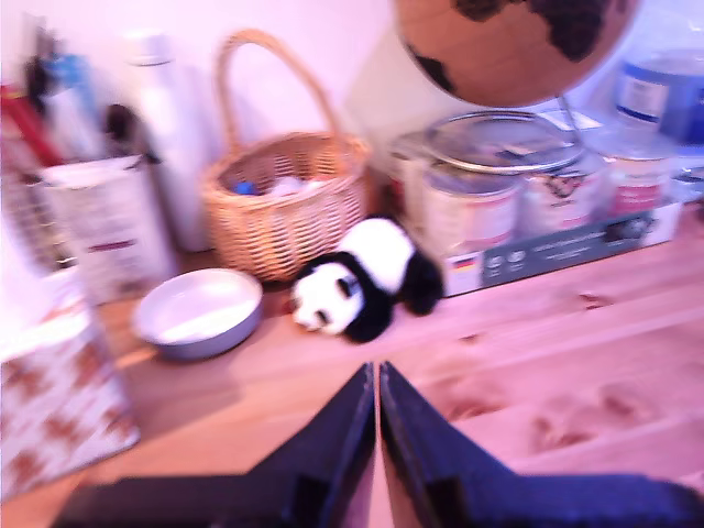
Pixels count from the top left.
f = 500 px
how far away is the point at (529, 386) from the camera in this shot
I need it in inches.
16.9
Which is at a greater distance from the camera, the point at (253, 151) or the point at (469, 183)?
point at (253, 151)
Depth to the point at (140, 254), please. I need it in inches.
21.9
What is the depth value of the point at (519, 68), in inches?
19.0
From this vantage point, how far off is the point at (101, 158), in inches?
21.3
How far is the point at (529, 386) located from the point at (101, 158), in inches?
19.4
